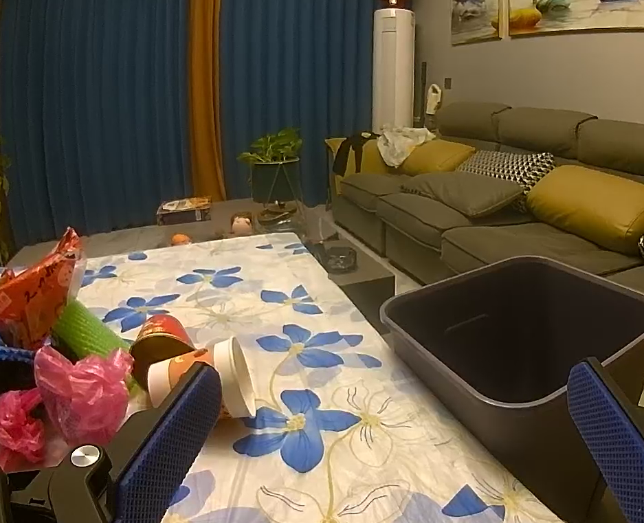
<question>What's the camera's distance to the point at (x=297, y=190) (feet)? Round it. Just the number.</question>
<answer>5</answer>
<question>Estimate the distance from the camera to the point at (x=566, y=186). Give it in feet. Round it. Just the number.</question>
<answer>5</answer>
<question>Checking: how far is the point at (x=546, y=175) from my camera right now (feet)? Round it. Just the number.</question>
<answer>6</answer>
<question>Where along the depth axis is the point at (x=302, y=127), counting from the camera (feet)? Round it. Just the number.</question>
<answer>11</answer>
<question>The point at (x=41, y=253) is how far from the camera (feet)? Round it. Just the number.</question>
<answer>9</answer>
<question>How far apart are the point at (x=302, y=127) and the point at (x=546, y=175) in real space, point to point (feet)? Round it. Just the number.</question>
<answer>7</answer>
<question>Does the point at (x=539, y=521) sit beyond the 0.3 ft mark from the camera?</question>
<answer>yes</answer>
